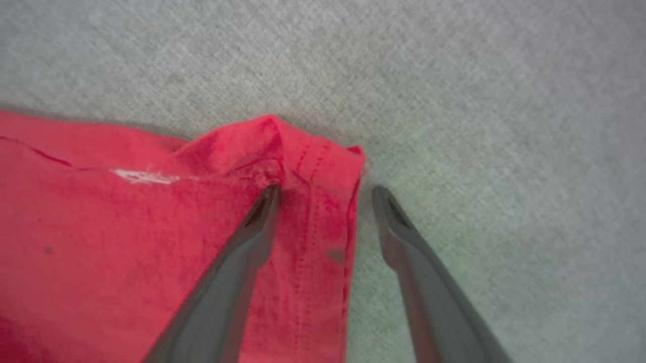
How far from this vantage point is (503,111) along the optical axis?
0.084 metres

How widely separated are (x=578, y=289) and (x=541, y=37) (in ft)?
0.334

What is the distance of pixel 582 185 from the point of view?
0.088 metres

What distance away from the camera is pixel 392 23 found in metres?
0.080

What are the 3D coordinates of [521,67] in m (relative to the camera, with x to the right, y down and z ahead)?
(0.068, -0.038, 0.081)

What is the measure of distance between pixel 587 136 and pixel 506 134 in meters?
0.032

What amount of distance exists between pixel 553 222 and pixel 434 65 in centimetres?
7.6

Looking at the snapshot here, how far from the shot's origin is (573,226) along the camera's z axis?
9.1 centimetres

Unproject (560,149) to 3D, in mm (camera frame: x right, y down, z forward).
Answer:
(87, -11, 86)

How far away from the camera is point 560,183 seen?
0.289 ft

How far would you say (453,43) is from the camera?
0.264ft

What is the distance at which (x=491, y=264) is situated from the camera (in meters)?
0.095

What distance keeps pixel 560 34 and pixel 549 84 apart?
17mm

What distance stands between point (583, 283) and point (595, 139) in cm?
6.0

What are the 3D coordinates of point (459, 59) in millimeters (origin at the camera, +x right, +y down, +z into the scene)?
(47, -40, 81)

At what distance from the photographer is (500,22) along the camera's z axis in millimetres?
78

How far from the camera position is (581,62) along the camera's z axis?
3.15 inches
